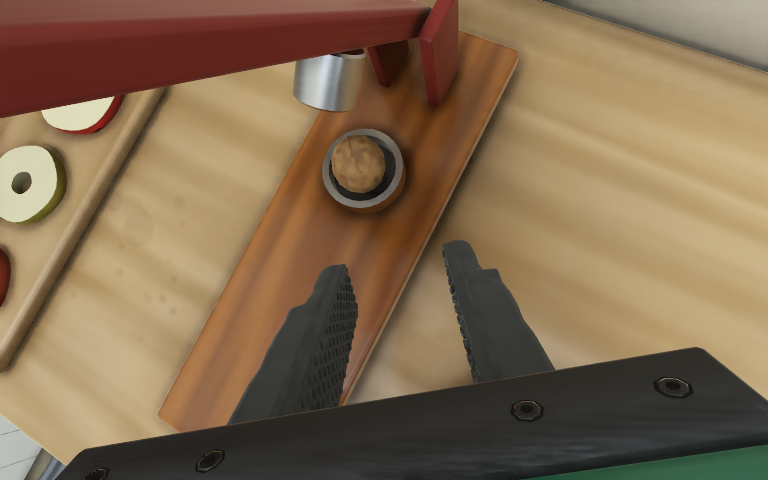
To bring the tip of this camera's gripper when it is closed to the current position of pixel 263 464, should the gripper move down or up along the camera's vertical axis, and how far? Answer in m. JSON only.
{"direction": "down", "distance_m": 0.018}

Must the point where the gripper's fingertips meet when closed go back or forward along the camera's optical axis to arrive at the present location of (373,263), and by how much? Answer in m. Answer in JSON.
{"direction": "forward", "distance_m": 0.068}

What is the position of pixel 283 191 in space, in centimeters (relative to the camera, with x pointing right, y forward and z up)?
(-6.3, 27.0, 3.1)

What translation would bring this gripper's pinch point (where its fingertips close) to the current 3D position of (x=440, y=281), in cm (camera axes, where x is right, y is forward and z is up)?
(2.8, 7.7, -0.9)

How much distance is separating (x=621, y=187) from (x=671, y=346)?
0.093 metres

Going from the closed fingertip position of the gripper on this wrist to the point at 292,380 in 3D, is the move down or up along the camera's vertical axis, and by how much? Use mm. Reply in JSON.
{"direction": "down", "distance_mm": 18}

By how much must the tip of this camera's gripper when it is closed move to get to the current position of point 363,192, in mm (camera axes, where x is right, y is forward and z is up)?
(-18, 60, 44)

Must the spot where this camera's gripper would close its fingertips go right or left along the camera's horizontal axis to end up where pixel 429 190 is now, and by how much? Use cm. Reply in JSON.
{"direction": "right", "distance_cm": 2.0}

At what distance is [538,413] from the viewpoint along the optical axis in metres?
0.062

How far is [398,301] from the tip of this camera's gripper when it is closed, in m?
0.083

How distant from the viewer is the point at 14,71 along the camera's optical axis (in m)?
0.066

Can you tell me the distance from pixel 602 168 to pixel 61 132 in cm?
37.2

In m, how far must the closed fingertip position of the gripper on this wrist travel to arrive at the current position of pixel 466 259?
0.039

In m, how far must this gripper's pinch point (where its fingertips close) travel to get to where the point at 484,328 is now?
0.080

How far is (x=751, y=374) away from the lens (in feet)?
0.743

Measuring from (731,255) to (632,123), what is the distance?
0.092m

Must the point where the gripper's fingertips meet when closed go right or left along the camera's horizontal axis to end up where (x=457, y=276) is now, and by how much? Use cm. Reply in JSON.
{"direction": "right", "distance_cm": 1.8}

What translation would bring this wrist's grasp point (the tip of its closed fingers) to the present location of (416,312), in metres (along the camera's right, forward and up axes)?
(0.013, 0.077, -0.028)

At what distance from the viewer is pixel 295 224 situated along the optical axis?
265mm

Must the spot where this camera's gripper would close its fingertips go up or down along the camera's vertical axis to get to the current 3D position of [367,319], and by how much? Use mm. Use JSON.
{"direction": "down", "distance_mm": 29}
